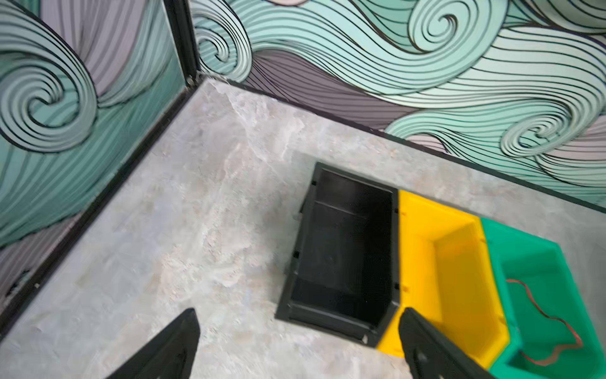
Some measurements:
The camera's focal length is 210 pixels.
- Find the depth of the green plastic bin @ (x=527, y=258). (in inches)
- About 12.5 in
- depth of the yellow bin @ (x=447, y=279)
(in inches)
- About 12.1 in
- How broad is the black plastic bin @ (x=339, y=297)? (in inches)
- About 4.7 in
